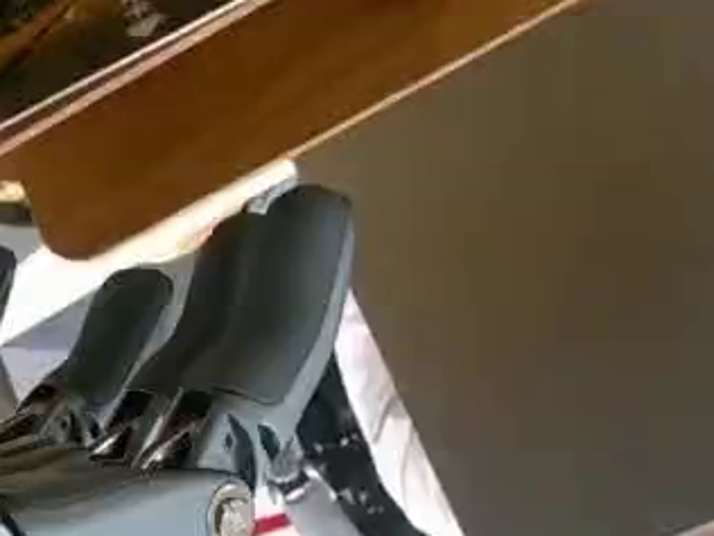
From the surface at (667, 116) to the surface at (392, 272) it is 88 mm.
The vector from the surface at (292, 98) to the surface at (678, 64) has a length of 150 mm.
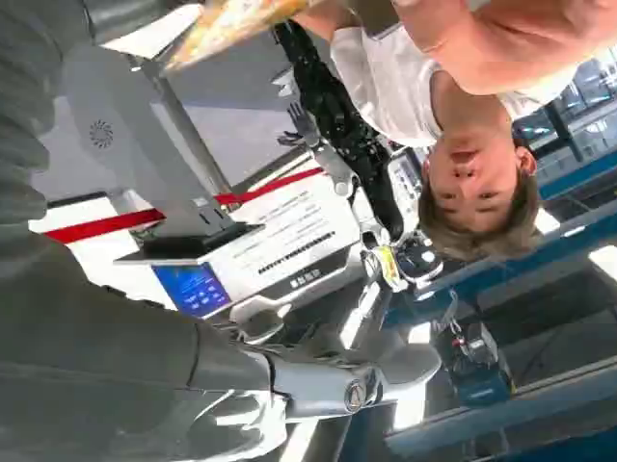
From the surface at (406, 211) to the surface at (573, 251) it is 2531 mm.
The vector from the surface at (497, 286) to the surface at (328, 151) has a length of 2781 mm.
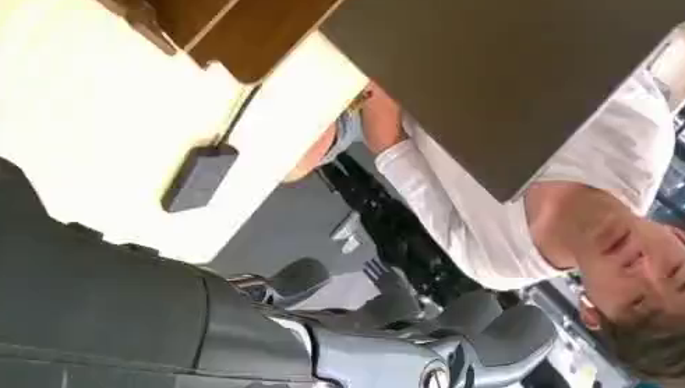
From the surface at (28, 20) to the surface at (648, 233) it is 726 mm.
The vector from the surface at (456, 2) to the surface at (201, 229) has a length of 401 mm.
